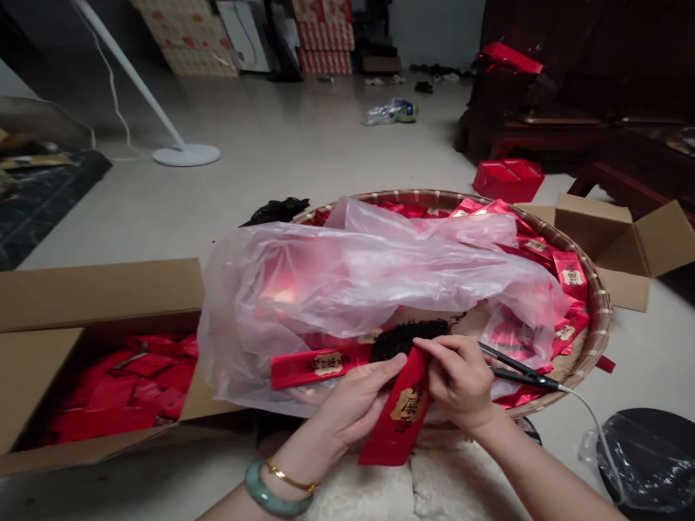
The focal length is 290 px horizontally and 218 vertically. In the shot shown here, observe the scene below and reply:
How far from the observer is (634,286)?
0.65m

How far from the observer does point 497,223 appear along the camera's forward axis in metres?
0.52

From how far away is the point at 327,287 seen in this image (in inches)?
16.67

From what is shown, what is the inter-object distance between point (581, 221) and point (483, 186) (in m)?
0.73

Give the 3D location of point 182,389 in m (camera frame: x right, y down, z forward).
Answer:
(-0.333, 0.354, 0.672)

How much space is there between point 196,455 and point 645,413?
115.4 centimetres

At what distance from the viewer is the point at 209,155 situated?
2048mm

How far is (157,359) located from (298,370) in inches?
18.78

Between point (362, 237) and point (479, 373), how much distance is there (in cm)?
22.7

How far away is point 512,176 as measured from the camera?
4.842ft

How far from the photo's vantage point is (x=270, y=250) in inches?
14.20

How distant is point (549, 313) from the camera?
1.275 feet

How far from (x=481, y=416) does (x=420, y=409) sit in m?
0.06

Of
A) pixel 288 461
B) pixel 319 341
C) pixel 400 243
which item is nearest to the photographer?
pixel 288 461

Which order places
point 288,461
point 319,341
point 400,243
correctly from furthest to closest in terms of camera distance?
point 319,341, point 400,243, point 288,461

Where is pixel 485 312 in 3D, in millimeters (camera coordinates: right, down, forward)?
(245, 123, 479)

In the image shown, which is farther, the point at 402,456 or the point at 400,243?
the point at 400,243

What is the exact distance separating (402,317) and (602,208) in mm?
1057

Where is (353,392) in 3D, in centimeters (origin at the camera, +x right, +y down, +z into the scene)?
(0.4, 16.9, 27.4)

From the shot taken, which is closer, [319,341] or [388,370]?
[388,370]

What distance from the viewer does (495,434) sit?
23.9cm

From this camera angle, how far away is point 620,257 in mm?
811
